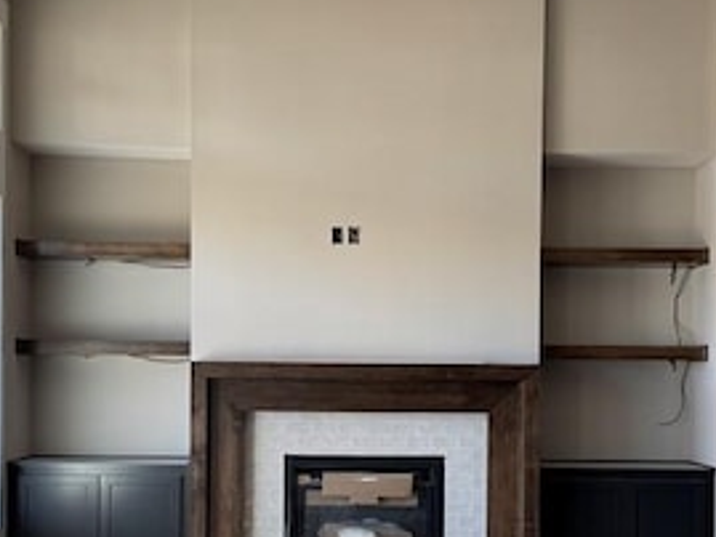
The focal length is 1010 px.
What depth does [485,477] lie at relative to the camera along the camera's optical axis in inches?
217

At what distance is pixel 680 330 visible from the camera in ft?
20.0

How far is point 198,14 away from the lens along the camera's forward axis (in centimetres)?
576

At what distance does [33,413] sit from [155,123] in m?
1.84

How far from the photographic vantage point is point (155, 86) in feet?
19.1

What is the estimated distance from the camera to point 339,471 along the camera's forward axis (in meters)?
5.53

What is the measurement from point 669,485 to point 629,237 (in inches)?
60.6

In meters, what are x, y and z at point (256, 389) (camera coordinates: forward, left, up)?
(5.48, 0.55, -0.67)

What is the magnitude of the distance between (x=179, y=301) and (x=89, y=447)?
3.34 feet

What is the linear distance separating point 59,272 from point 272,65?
1.77m

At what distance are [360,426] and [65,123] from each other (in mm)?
2358

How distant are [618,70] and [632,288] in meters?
1.30

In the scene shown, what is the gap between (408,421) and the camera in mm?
5550

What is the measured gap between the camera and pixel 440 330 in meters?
5.60

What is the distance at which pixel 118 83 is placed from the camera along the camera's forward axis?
5831 millimetres

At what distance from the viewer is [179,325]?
19.8 feet

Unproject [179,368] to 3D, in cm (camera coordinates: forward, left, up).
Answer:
(602, 106, -60)

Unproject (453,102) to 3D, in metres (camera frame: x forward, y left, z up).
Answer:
(5.72, -0.53, 0.90)
